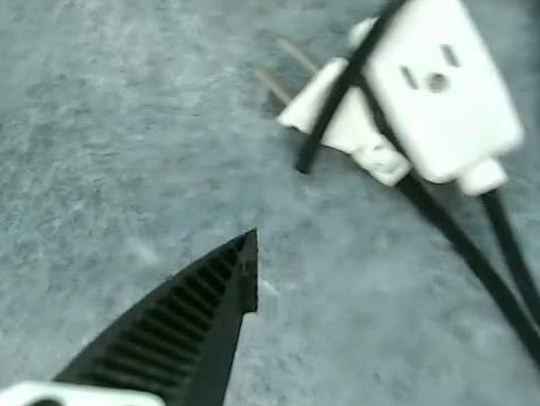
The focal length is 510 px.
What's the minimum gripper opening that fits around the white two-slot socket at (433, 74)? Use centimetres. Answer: about 3.1 cm
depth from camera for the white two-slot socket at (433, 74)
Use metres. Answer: about 0.137 m
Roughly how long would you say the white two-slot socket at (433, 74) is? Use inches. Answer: about 1.8 in
